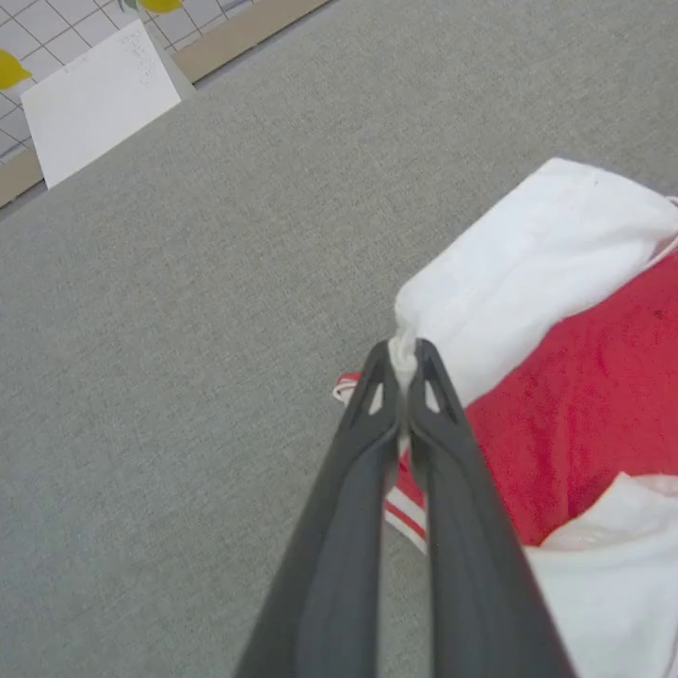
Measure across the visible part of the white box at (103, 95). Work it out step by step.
Actual size: about 23.5 cm
Edge pixels: (34, 142), (167, 54)
Size in pixels = sqrt((167 - 34)^2 + (142 - 54)^2) = 159 px
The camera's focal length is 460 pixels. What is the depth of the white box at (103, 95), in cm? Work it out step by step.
Depth = focal length * actual size / size in pixels = 460 * 23.5 / 159 = 68.0 cm
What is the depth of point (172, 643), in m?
0.22
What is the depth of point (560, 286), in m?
0.14
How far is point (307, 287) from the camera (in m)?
0.26
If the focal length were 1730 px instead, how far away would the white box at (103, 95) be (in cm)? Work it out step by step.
Depth = focal length * actual size / size in pixels = 1730 * 23.5 / 159 = 255.7 cm
